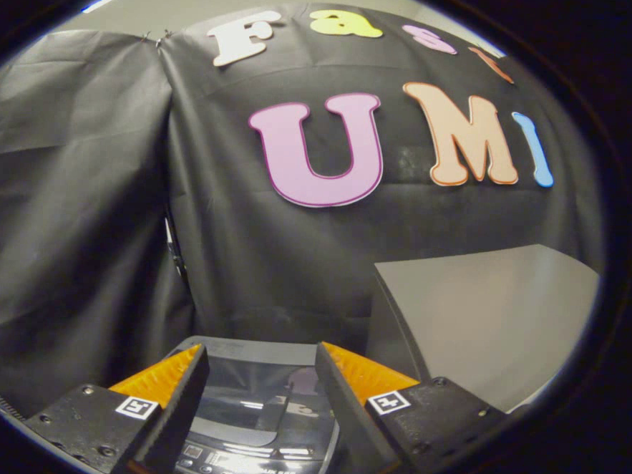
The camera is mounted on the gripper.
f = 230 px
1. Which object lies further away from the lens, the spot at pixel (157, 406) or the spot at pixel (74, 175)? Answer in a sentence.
The spot at pixel (74, 175) sits farther back.
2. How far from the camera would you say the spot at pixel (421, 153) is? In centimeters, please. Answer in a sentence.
It's 46.8 centimeters away.
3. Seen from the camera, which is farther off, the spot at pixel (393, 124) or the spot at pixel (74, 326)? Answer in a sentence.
The spot at pixel (393, 124) is farther.
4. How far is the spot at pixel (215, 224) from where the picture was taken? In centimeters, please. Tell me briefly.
Around 53.6 centimeters.
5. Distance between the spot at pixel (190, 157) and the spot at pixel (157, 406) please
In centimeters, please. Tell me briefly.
About 61.9 centimeters.
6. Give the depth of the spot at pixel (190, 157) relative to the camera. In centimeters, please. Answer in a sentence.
It's 51.5 centimeters away.
